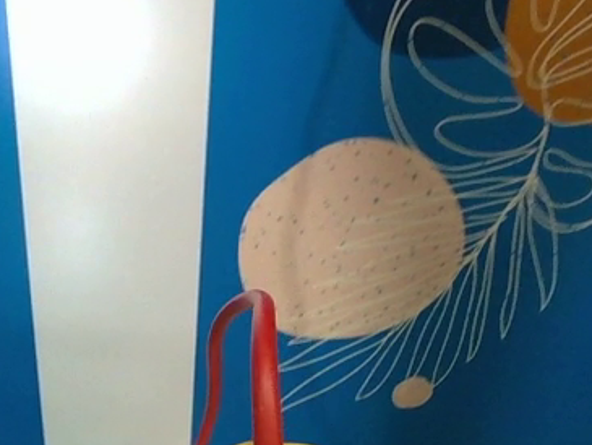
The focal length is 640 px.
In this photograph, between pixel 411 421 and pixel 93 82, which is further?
pixel 411 421

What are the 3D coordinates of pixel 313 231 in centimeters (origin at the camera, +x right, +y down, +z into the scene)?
(1.3, 0.7, 46.9)

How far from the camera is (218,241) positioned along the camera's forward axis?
0.462 m

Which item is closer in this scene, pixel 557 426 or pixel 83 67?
pixel 83 67

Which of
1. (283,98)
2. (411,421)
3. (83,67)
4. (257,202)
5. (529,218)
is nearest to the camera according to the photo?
(83,67)

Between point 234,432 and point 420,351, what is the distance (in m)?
0.173

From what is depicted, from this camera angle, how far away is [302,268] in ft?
1.580

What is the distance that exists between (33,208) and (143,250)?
0.081 meters

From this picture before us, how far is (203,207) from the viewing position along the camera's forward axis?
0.448 metres

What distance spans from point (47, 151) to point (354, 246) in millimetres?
226

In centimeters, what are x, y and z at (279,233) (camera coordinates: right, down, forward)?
(-1.2, 0.8, 46.6)

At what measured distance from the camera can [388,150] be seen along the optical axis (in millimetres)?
449

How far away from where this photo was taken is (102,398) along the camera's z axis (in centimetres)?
51.1

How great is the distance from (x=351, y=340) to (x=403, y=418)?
4.08 inches

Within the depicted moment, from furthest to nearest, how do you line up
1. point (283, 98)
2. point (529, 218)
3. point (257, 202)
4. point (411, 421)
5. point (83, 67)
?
point (411, 421) → point (529, 218) → point (257, 202) → point (283, 98) → point (83, 67)

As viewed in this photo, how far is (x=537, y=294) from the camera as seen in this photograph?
1.715ft

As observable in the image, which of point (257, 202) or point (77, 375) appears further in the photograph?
point (77, 375)

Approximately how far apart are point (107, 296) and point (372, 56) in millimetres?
255

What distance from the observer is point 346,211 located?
46.6cm

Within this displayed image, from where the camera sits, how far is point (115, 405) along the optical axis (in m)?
0.516

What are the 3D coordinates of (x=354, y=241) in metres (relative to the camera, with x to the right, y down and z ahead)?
(0.043, 0.014, 0.478)

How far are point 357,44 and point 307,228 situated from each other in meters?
0.133

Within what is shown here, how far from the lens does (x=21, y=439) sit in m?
0.519
